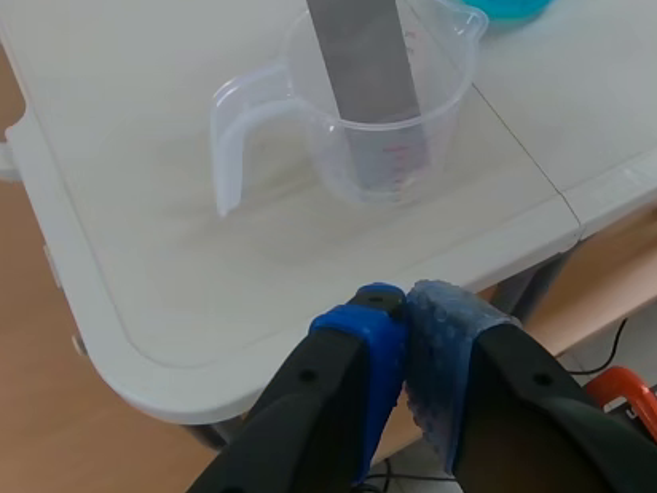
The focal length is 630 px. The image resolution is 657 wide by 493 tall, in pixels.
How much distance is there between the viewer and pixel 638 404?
0.49 meters

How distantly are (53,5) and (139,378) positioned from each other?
0.891 ft

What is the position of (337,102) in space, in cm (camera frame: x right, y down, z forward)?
(0.5, -7.7, 34.4)

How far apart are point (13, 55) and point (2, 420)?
30.7cm

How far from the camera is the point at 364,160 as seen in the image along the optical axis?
31.8cm

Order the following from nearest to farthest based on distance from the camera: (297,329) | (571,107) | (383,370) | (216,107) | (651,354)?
(383,370), (216,107), (297,329), (571,107), (651,354)

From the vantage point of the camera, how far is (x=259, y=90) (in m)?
0.31

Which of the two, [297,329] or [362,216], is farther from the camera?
[362,216]

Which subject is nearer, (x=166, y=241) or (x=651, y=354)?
(x=166, y=241)

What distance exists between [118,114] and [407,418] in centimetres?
32.7

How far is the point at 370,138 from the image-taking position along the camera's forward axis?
0.973 ft

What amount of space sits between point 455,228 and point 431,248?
0.02 meters

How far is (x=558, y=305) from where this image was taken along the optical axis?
56.5 centimetres

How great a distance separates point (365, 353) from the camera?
0.341ft

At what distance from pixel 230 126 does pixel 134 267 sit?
0.313 ft

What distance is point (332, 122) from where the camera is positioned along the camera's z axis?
0.960ft

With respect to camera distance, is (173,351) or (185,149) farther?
(185,149)

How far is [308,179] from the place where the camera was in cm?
37.0

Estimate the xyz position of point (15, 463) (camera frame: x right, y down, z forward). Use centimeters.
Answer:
(-26.1, 18.1, 51.6)

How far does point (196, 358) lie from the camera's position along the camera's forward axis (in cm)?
31.9

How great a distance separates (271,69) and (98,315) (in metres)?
0.15

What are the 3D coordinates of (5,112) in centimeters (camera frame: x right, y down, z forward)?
(-20.4, -8.4, 40.7)

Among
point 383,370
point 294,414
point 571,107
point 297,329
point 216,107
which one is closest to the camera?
point 294,414
